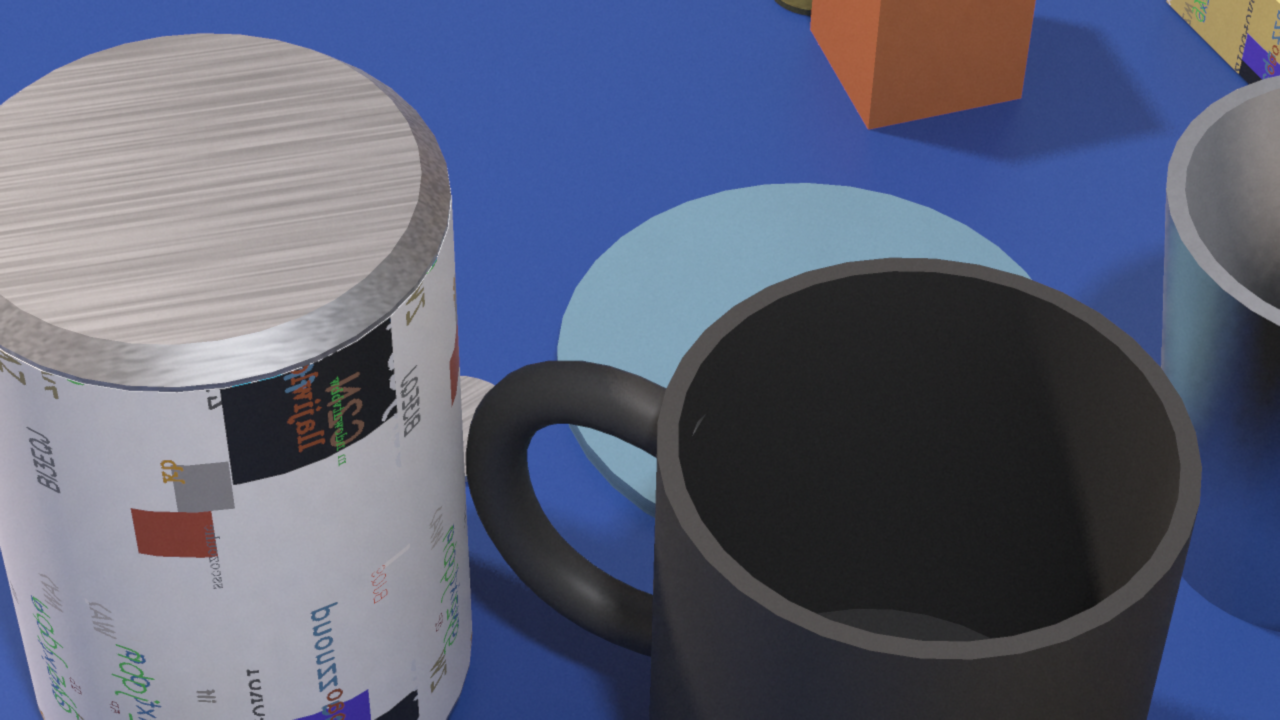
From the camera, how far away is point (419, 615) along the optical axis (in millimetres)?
424

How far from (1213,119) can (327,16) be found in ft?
0.71

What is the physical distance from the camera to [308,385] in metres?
0.37

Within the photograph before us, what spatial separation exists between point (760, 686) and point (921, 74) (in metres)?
0.21

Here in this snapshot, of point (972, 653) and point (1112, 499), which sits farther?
point (1112, 499)

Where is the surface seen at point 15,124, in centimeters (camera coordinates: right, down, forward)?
(-9.1, -3.4, 39.4)

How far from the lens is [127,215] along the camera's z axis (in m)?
0.38

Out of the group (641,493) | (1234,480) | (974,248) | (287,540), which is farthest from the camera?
(974,248)

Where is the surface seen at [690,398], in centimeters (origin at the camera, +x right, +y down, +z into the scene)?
(0.7, 0.6, 39.7)

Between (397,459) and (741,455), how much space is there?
0.06 meters

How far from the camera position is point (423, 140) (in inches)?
15.55

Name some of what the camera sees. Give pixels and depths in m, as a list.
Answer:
- mug [877, 502]: 0.449 m

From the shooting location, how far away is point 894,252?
532 mm

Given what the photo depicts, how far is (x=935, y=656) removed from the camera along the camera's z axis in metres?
0.36

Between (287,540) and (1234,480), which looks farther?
(1234,480)

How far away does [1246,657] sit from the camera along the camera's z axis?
1.536 feet

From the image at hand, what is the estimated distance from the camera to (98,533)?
0.39 metres

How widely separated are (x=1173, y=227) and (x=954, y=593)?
7.5cm
